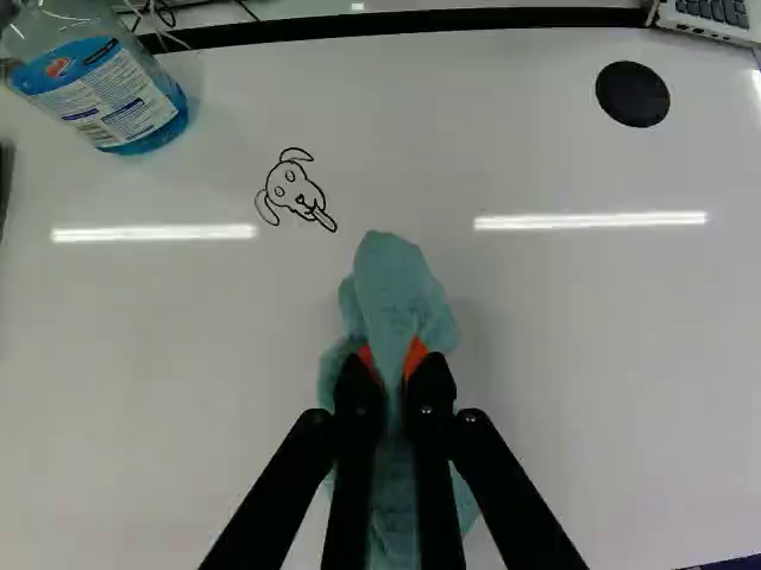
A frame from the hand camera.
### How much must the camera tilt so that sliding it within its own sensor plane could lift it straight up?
Roughly 80 degrees

